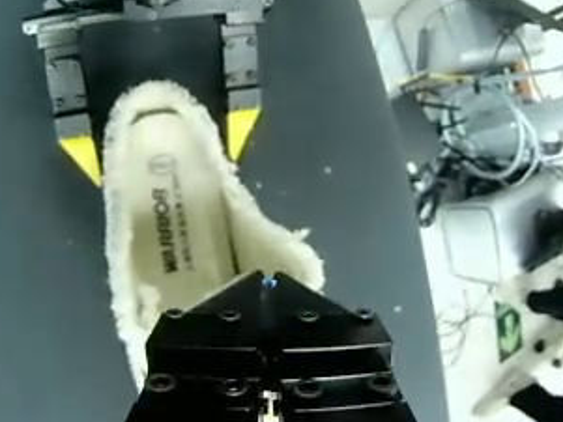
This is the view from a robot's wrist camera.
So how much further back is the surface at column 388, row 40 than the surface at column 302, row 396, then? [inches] 37.5
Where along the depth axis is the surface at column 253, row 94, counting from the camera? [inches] 8.7
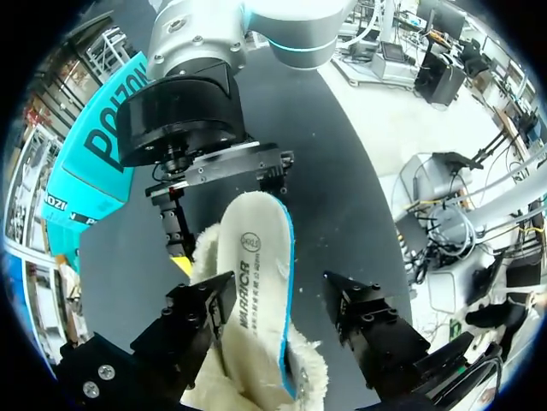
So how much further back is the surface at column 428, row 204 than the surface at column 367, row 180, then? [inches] 17.4
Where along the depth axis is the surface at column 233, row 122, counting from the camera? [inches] 3.7
